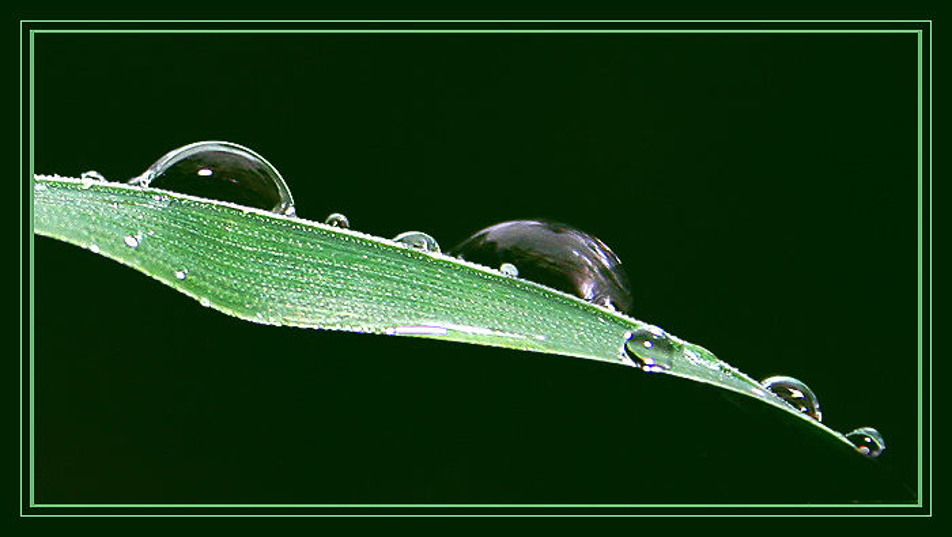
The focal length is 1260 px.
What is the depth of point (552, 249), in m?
0.037
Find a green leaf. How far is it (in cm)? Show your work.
Pixel: (339, 278)
Edges: (33, 203), (842, 441)
Apparent size = √((842 − 33)² + (441 − 203)²) = 843 px
Actual size ≈ 2.0 cm
Distance = focal length × actual size / apparent size = 1260 × 2.0 / 843 = 3.0 cm
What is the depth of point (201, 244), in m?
0.030
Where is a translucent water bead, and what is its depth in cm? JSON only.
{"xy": [552, 258], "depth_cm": 3.7}
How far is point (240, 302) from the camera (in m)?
0.029
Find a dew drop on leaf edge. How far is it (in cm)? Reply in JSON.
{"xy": [221, 176], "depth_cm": 3.7}
